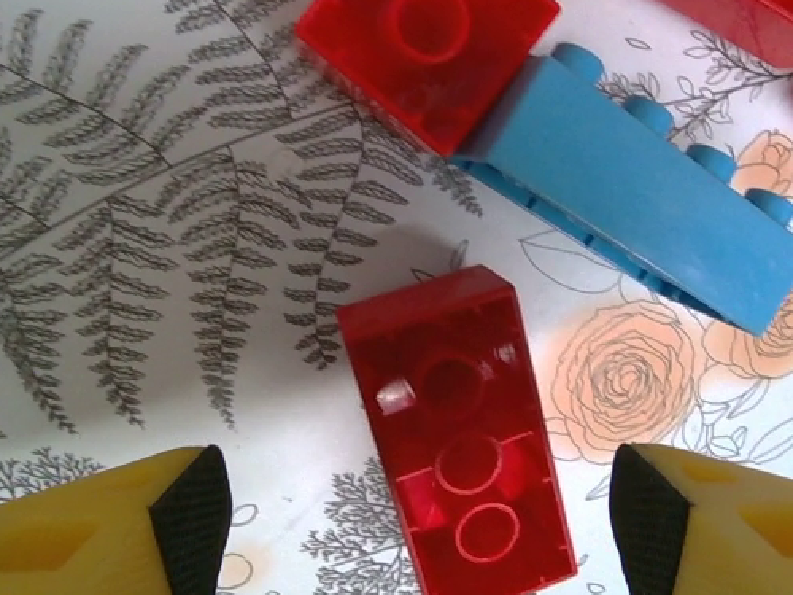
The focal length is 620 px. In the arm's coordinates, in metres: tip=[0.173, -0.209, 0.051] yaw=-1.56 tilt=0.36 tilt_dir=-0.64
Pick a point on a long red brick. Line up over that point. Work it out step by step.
Long red brick: pixel (460, 452)
Going straight down, the gripper lands at: (395, 423)
Error right in the image ≈ 0.012 m
Error up in the image ≈ -0.007 m
Image right, in the arm's axes = (cos(yaw), sin(yaw)) = (cos(-1.56), sin(-1.56)) = (0.011, -1.000)
Image up, in the arm's axes = (-sin(yaw), cos(yaw)) = (1.000, 0.011)
Move = error right · image right + error up · image up = 0.012 · (0.011, -1.000) + (-0.007) · (1.000, 0.011) = (-0.007, -0.012) m
Target = tip + move = (0.173, -0.209) + (-0.007, -0.012) = (0.166, -0.221) m
Distance to move = √((-0.007)² + (-0.012)²) = 0.014 m
Lined up before moving (within 0.02 m)? 0.014 < 0.02, so yes
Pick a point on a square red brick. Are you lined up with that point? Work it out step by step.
Square red brick: pixel (428, 10)
Going straight down, the gripper lands at: (395, 423)
Error right in the image ≈ 0.007 m
Error up in the image ≈ 0.070 m
Image right, in the arm's axes = (cos(yaw), sin(yaw)) = (cos(-1.56), sin(-1.56)) = (0.011, -1.000)
Image up, in the arm's axes = (-sin(yaw), cos(yaw)) = (1.000, 0.011)
Move = error right · image right + error up · image up = 0.007 · (0.011, -1.000) + 0.070 · (1.000, 0.011) = (0.070, -0.006) m
Target = tip + move = (0.173, -0.209) + (0.070, -0.006) = (0.243, -0.215) m
Distance to move = √(0.070² + (-0.006)²) = 0.070 m
Lined up (within 0.02 m)? 0.070 ≥ 0.02, so no
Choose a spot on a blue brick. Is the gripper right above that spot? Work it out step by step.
Blue brick: pixel (641, 206)
Going straight down, the gripper lands at: (395, 423)
Error right in the image ≈ 0.040 m
Error up in the image ≈ 0.039 m
Image right, in the arm's axes = (cos(yaw), sin(yaw)) = (cos(-1.56), sin(-1.56)) = (0.011, -1.000)
Image up, in the arm's axes = (-sin(yaw), cos(yaw)) = (1.000, 0.011)
Move = error right · image right + error up · image up = 0.040 · (0.011, -1.000) + 0.039 · (1.000, 0.011) = (0.039, -0.040) m
Target = tip + move = (0.173, -0.209) + (0.039, -0.040) = (0.212, -0.249) m
Distance to move = √(0.039² + (-0.040)²) = 0.056 m
Lined up (within 0.02 m)? 0.056 ≥ 0.02, so no
